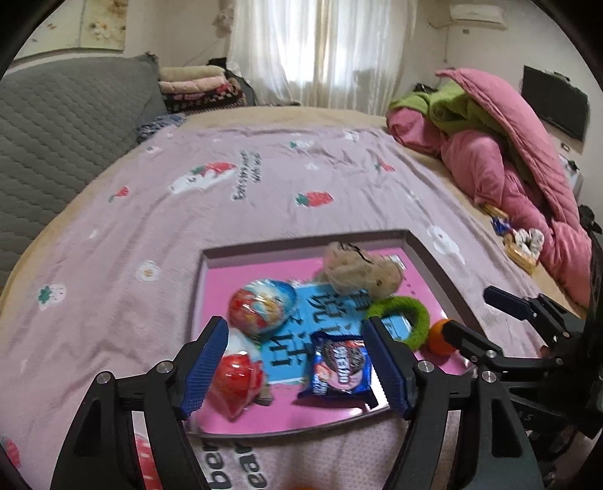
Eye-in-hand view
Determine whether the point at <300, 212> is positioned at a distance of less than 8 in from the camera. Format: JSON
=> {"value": false}
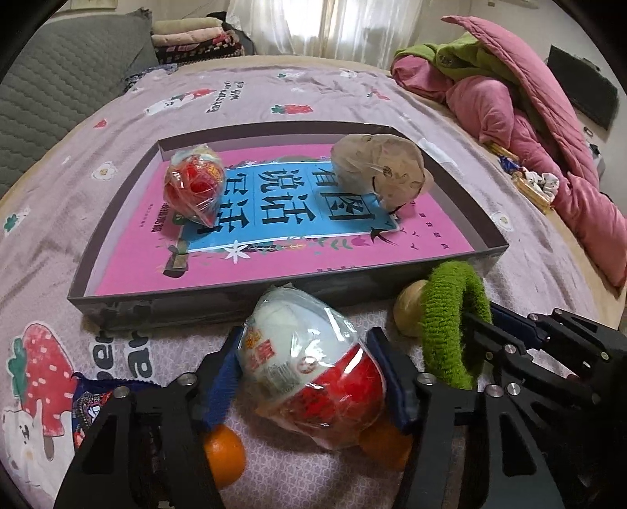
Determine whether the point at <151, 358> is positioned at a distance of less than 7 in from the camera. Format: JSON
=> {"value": true}
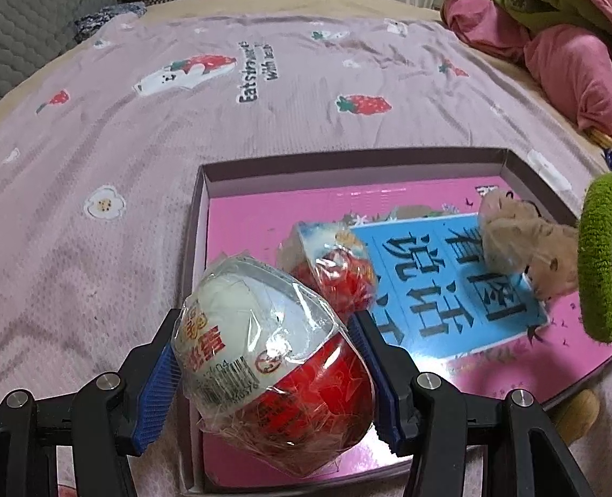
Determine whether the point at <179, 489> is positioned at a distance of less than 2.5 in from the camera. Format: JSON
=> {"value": false}
